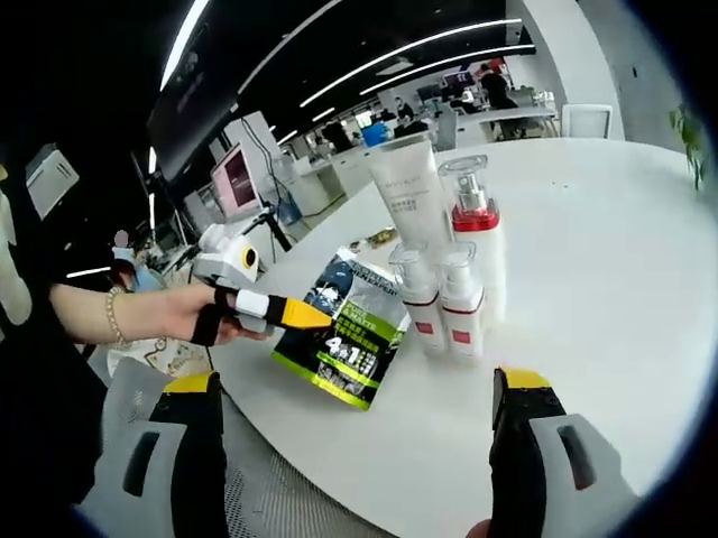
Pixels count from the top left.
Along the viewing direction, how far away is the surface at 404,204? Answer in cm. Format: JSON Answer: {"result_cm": 19.0}
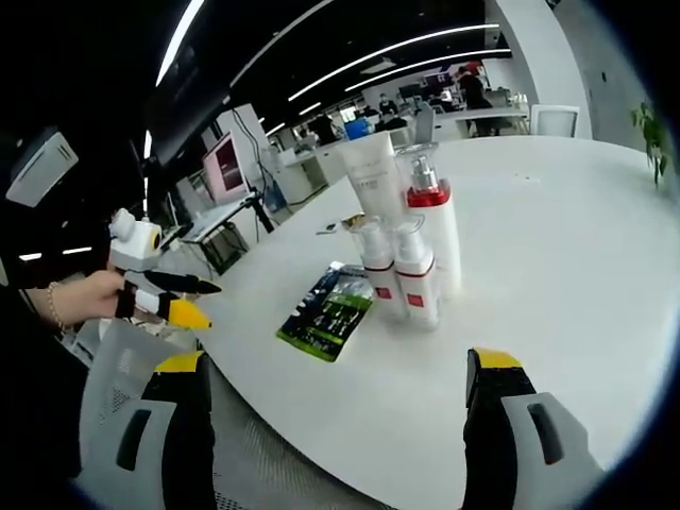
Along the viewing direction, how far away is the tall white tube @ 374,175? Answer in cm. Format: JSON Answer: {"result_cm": 20.1}
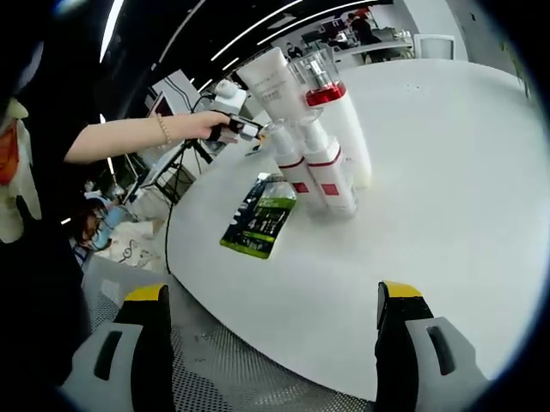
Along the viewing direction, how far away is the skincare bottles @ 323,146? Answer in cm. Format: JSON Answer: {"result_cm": 13.5}
